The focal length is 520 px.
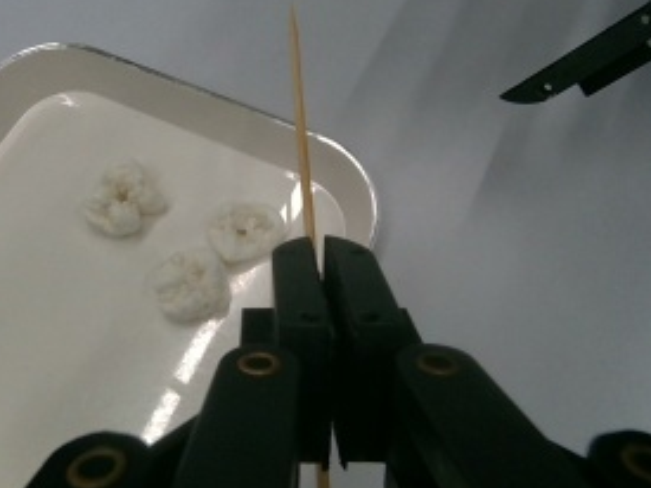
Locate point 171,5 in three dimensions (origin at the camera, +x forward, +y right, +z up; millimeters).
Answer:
(216, -67, 103)

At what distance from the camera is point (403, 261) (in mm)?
178

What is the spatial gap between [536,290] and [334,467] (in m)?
0.087

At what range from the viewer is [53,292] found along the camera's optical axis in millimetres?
161

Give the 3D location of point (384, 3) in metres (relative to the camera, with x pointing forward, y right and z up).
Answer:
(0.224, 0.024, 0.102)

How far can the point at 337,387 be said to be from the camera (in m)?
0.083

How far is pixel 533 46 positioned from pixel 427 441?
0.657 ft

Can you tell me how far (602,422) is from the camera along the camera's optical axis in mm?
162

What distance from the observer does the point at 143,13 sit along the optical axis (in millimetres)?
214

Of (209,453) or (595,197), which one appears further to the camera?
(595,197)

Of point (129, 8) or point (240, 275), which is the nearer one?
point (240, 275)

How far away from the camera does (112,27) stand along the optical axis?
0.689ft

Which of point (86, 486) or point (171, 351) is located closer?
point (86, 486)

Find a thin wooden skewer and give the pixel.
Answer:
[299, 119]

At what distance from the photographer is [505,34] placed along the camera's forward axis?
22.0cm

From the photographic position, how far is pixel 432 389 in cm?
6.7

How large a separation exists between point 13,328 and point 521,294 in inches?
6.56

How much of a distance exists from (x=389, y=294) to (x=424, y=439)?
0.027 metres
